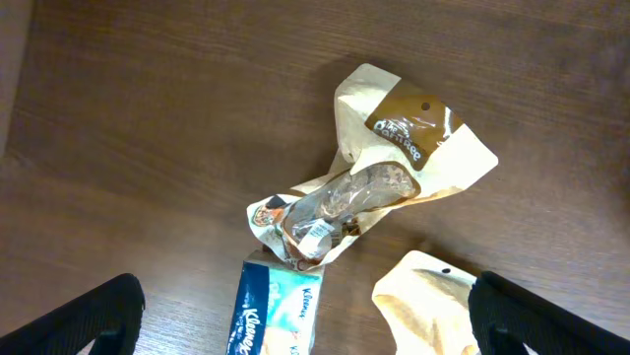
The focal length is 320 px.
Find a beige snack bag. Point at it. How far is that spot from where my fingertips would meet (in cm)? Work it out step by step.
Where the fingertips would meet: pixel (312, 291), depth ~ 9.5 cm
Beige snack bag: pixel (411, 158), depth ~ 29.0 cm
Ahead = object depth - fingertip depth = 29.0 - 9.5 = 19.5 cm
Right of the fingertips ~ 8.9 cm
Down from the fingertips ~ -5.2 cm
Total distance = sqrt(ahead**2 + right**2 + down**2) = sqrt(19.5**2 + 8.9**2 + (-5.2)**2) = 22.1 cm
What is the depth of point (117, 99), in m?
0.363
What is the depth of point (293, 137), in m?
0.341
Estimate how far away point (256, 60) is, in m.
0.346
